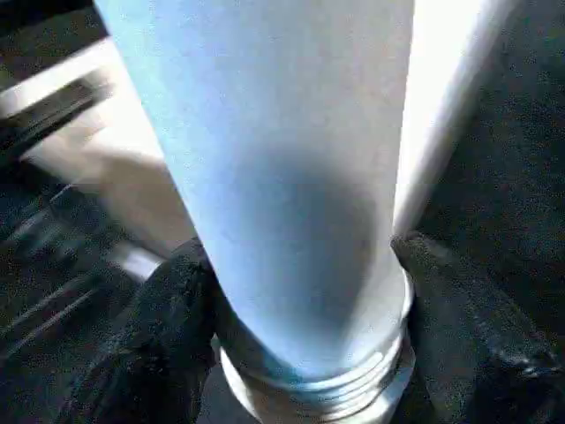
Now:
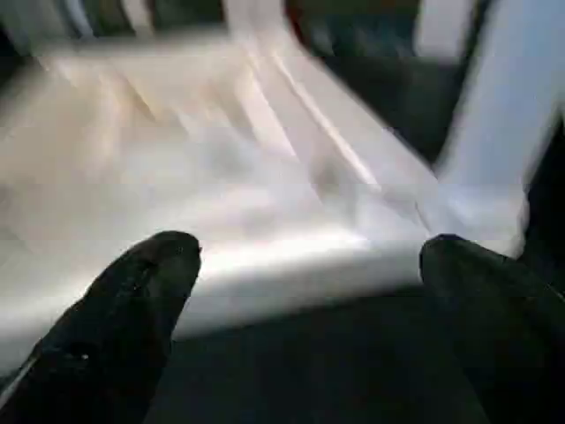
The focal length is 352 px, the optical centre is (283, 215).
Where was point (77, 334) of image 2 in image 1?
on the gripper
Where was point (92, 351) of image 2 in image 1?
on the gripper
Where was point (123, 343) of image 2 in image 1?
on the gripper
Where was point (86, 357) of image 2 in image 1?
on the gripper
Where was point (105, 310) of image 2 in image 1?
on the gripper
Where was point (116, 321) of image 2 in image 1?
on the gripper
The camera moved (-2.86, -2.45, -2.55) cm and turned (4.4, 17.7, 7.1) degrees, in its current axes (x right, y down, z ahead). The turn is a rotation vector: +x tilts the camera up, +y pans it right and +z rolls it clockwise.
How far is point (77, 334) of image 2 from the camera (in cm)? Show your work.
Match in image 1: it moves with the camera, so can't triangulate
Estimated depth ≈ 5.7 cm
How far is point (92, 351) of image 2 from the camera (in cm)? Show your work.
Match in image 1: it moves with the camera, so can't triangulate
Estimated depth ≈ 5.6 cm
